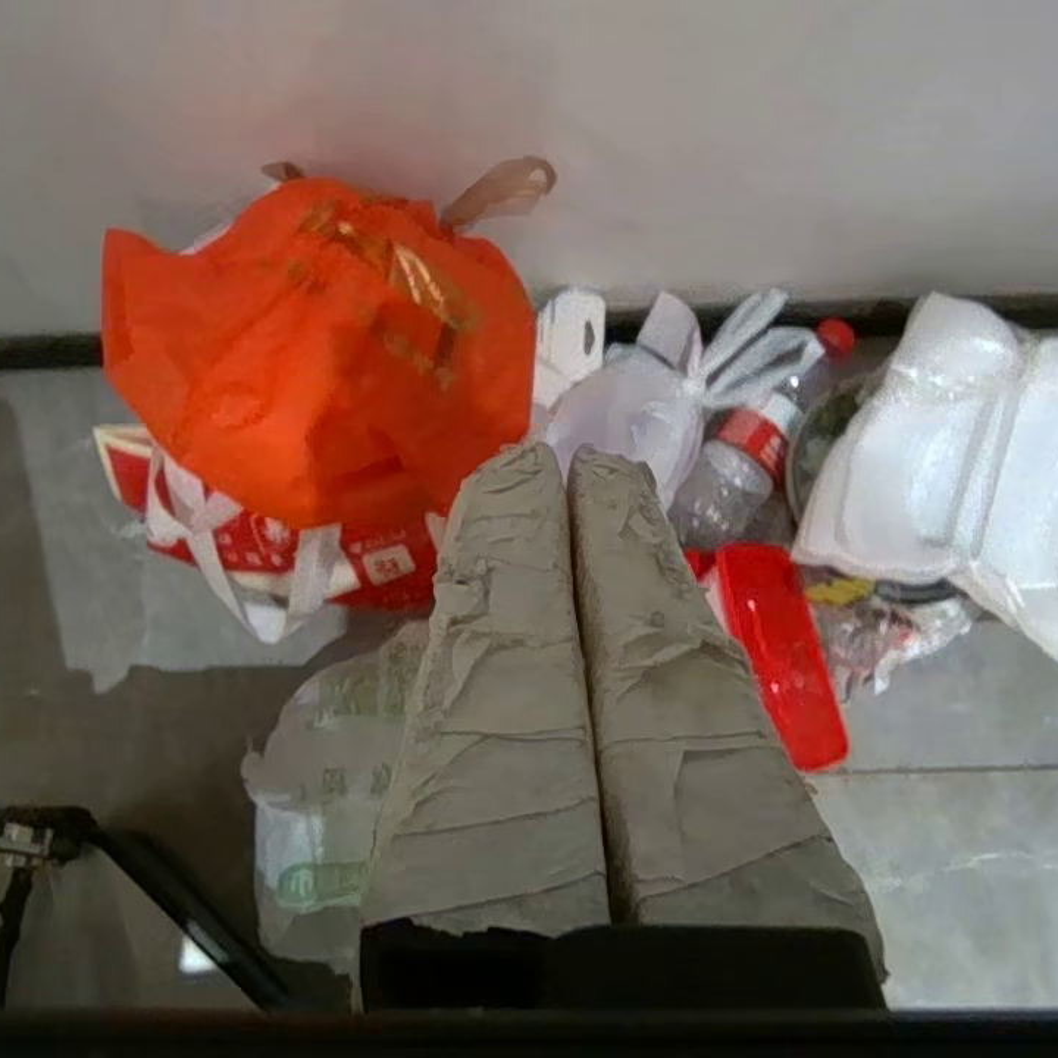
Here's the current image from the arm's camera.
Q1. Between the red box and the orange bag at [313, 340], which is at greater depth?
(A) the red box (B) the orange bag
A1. (A) the red box

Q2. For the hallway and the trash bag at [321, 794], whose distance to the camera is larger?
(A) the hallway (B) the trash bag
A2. (A) the hallway

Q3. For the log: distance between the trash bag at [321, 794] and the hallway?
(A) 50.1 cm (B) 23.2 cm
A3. (A) 50.1 cm

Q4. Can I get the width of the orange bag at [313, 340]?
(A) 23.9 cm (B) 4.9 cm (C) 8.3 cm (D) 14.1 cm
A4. (A) 23.9 cm

